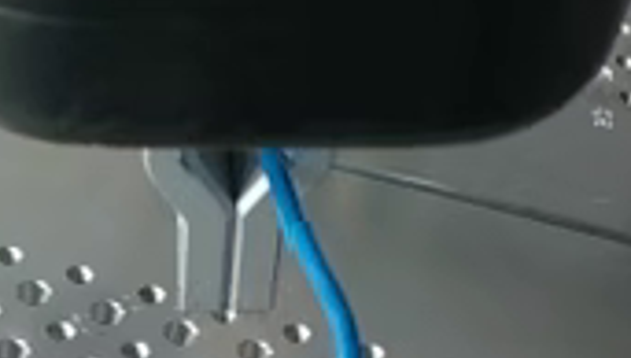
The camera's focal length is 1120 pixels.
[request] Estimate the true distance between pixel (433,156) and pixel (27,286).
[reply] 14.0 cm
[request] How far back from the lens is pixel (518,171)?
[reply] 36.9 cm
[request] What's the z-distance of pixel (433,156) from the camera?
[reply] 36.4 cm
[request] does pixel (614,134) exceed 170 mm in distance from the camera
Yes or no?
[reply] yes
